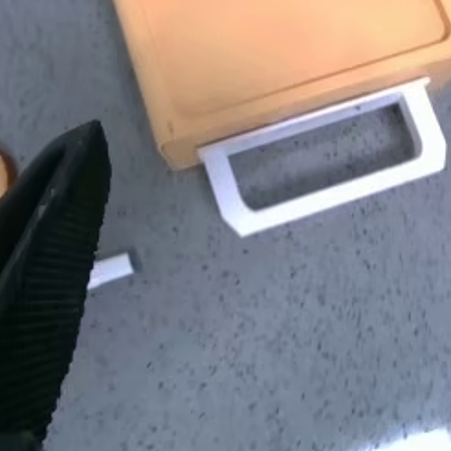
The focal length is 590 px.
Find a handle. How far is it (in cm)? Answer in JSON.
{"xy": [246, 219], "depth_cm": 35.1}
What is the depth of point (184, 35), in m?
0.34
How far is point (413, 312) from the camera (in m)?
0.39
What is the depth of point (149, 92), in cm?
32.9
